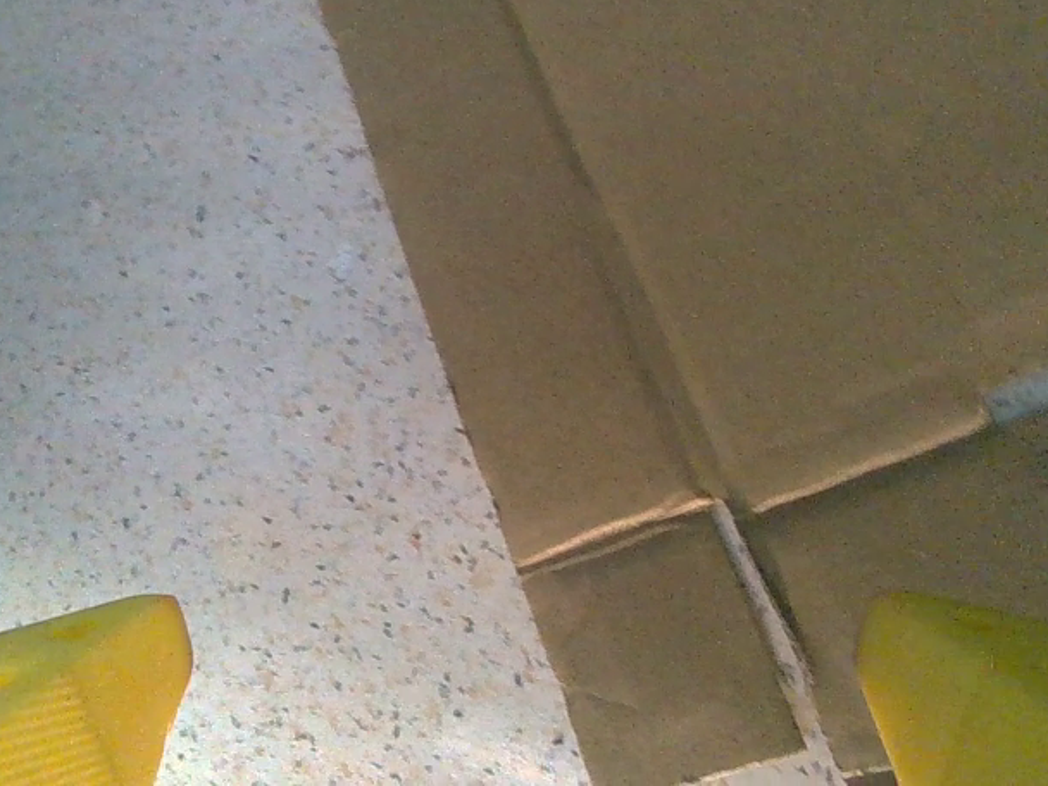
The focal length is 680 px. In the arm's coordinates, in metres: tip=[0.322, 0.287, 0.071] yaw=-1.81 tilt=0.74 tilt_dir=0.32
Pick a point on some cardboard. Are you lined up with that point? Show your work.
Cardboard: at (959, 523)
Going straight down, the gripper lands at: (638, 575)
Error right in the picture: about 0.060 m
Error up in the picture: about 0.013 m
Picture right, in the arm's axes = (cos(yaw), sin(yaw)) = (cos(-1.81), sin(-1.81)) = (-0.237, -0.972)
Picture up, in the arm's axes = (-sin(yaw), cos(yaw)) = (0.972, -0.237)
Move = error right * picture right + error up * picture up = 0.060 * (-0.237, -0.972) + 0.013 * (0.972, -0.237) = (-0.002, -0.061) m
Target = tip + move = (0.322, 0.287) + (-0.002, -0.061) = (0.320, 0.226) m
Distance to move = sqrt((-0.002)^2 + (-0.061)^2) = 0.061 m
Lined up (within 0.02 m)? 0.061 >= 0.02, so no
